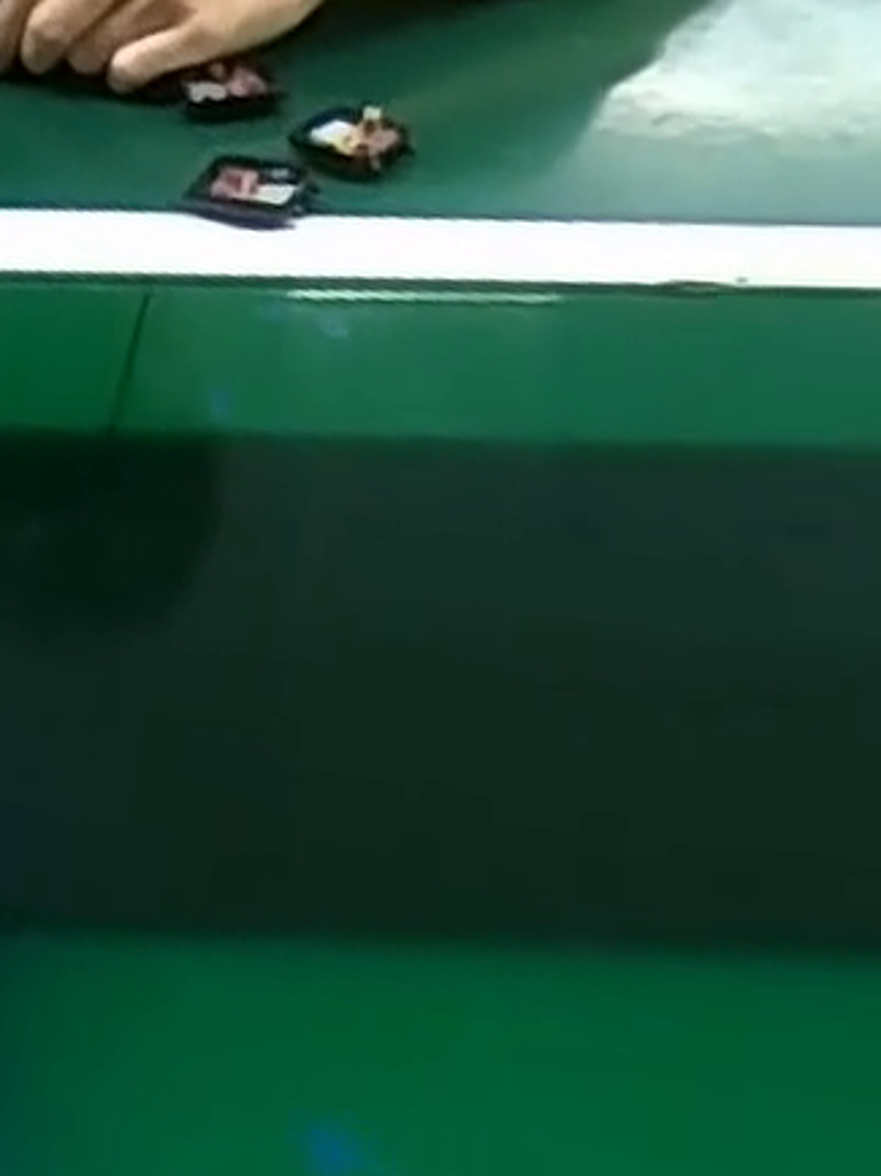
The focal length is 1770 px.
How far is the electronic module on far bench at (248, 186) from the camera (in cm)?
69.8
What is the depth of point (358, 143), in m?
0.721
